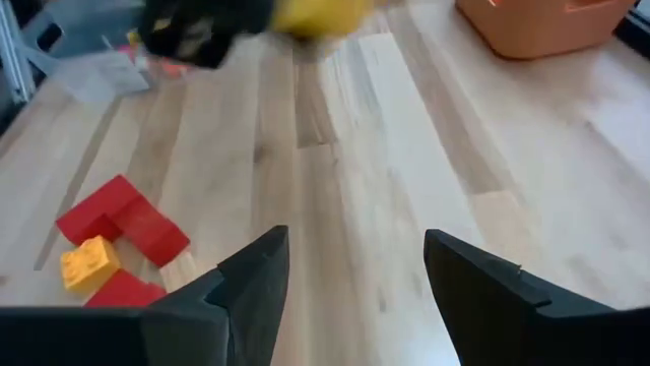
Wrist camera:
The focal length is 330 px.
Question: sideways offset the small yellow block seen at <88, 263> vs gripper
A. right by 19.0 cm
B. left by 19.0 cm
Answer: B.

Question: Report the distance the small yellow block seen at <88, 263> lies ahead of the fingertips along the gripper's heading.
A. 2.5 cm
B. 11.2 cm
C. 1.2 cm
D. 5.3 cm
Answer: B.

Question: Compute the up-down displacement of the small yellow block seen at <88, 263> from the gripper's pointing axis in the gripper frame.
A. down by 8.4 cm
B. up by 8.4 cm
Answer: A.

